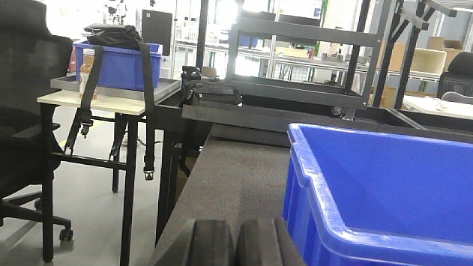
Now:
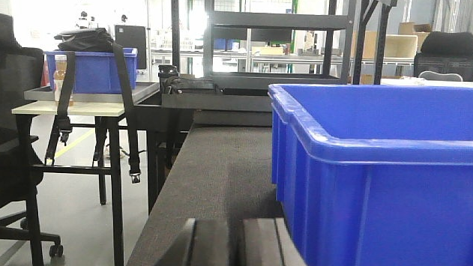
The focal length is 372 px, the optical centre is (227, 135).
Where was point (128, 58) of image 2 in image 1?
[153, 58]
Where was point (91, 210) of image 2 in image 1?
[102, 196]
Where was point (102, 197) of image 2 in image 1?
[114, 185]
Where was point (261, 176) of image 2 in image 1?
[272, 207]
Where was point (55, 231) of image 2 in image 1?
[66, 215]
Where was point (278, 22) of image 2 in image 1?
[304, 34]
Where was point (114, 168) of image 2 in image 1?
[129, 165]
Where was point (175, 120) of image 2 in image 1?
[193, 123]
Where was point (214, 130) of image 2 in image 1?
[231, 146]
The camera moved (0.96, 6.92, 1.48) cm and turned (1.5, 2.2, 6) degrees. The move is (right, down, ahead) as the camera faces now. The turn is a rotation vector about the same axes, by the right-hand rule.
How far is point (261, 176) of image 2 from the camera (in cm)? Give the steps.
In image 1: (272, 207)
Lens distortion: small
Corrected for the turn = (272, 207) rotated by (-1.5, -2.2, -6) degrees = (266, 212)
Parallax in y = 212 - 176 = 36 px
Pixels from centre = 212 - 135 = 77 px
Depth = (focal length * move down - pixels from centre * move ahead) / parallax = (372 * 6.92 - 77 * 1.48) / 36 = (2574.24 - 113.96) / 36 = 2460.28 / 36 = 68.3 cm
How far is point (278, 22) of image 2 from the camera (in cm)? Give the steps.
In image 1: (304, 34)
Lens distortion: small
Corrected for the turn = (304, 34) rotated by (-1.5, -2.2, -6) degrees = (278, 38)
Parallax in y = 38 - 22 = 16 px
Pixels from centre = 38 - 135 = -97 px
Depth = (focal length * move down - pixels from centre * move ahead) / parallax = (372 * 6.92 - (-97) * 1.48) / 16 = (2574.24 - (-143.56)) / 16 = 2717.8 / 16 = 169.9 cm
